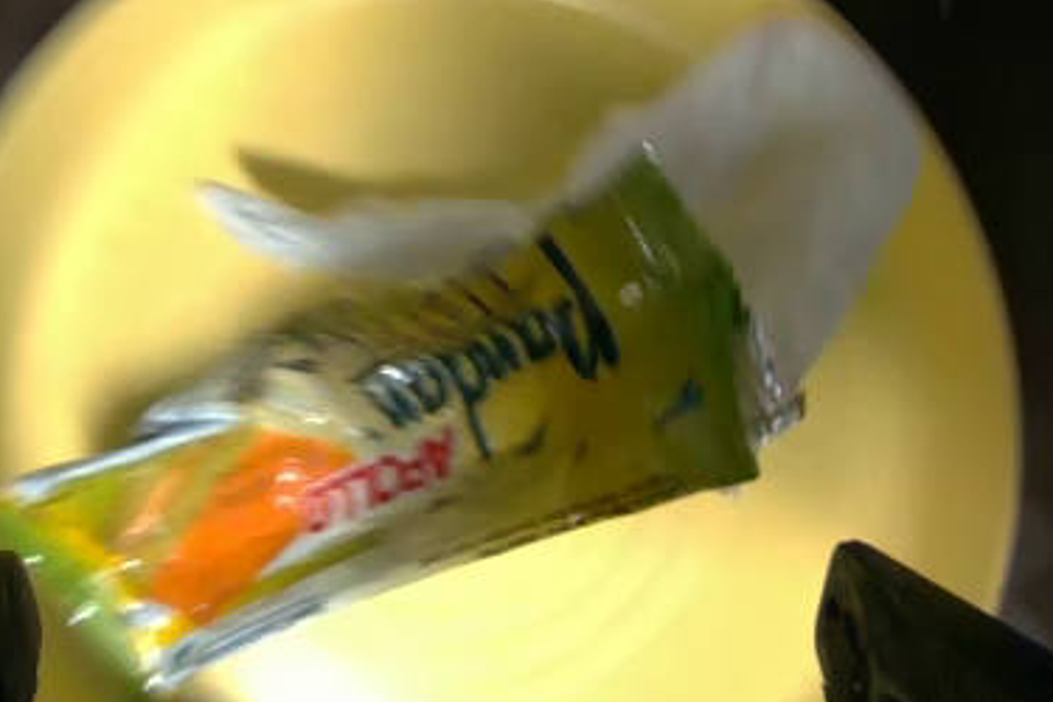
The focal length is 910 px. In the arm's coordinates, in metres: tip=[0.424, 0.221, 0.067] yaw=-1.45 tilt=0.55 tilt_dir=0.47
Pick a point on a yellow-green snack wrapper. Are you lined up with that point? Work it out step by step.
Yellow-green snack wrapper: at (464, 414)
Where the gripper would land: (472, 549)
Error right in the image ≈ 0.000 m
Error up in the image ≈ 0.021 m
Image right, in the arm's axes = (cos(yaw), sin(yaw)) = (cos(-1.45), sin(-1.45)) = (0.121, -0.993)
Image up, in the arm's axes = (-sin(yaw), cos(yaw)) = (0.993, 0.121)
Move = error right · image right + error up · image up = 0.000 · (0.121, -0.993) + 0.021 · (0.993, 0.121) = (0.021, 0.003) m
Goal = tip + move = (0.424, 0.221) + (0.021, 0.003) = (0.445, 0.224) m
Length of the move = √(0.021² + 0.003²) = 0.021 m
Lined up (within 0.02 m)? 0.021 ≥ 0.02, so no
